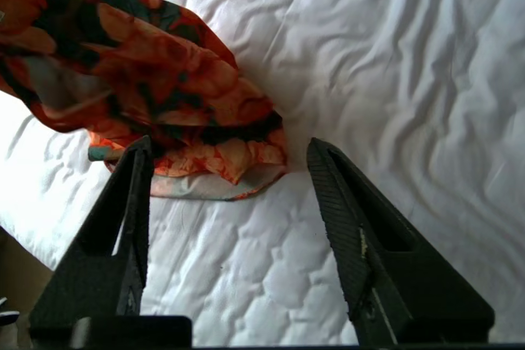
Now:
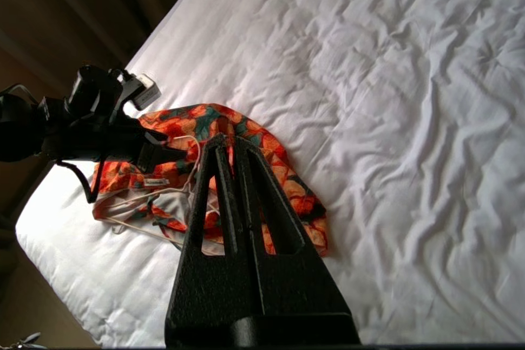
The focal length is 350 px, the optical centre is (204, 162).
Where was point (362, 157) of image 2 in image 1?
[324, 44]
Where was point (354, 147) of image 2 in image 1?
[314, 31]
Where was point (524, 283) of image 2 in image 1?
[520, 173]
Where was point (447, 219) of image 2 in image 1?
[431, 109]
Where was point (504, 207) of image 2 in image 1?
[503, 81]
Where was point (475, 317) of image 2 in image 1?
[459, 220]
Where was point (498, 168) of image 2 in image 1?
[499, 30]
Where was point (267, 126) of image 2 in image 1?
[207, 22]
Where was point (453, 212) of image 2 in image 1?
[438, 99]
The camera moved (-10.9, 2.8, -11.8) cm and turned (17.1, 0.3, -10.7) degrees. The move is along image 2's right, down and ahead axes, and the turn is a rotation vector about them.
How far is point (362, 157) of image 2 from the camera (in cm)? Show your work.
Match in image 1: (324, 44)
Lens distortion: small
Without the rotation = (324, 44) rotated by (-17.1, -0.3, 10.7) degrees = (326, 175)
Disparity in x = 326 − 362 = -36 px
Pixels from centre = 326 − 204 = 122 px
Depth = (focal length × move right − pixels from centre × move ahead) ÷ disparity = (350 × (-10.9) − 122 × (-11.8)) ÷ (-36) = (-3815 − (-1439.6)) ÷ (-36) = -2375.4 ÷ (-36) = 66.0 cm
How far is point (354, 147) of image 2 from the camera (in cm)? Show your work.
Match in image 1: (314, 31)
Lens distortion: small
Without the rotation = (314, 31) rotated by (-17.1, -0.3, 10.7) degrees = (318, 161)
Disparity in x = 318 − 354 = -36 px
Pixels from centre = 318 − 204 = 114 px
Depth = (focal length × move right − pixels from centre × move ahead) ÷ disparity = (350 × (-10.9) − 114 × (-11.8)) ÷ (-36) = (-3815 − (-1345.2)) ÷ (-36) = -2469.8 ÷ (-36) = 68.6 cm
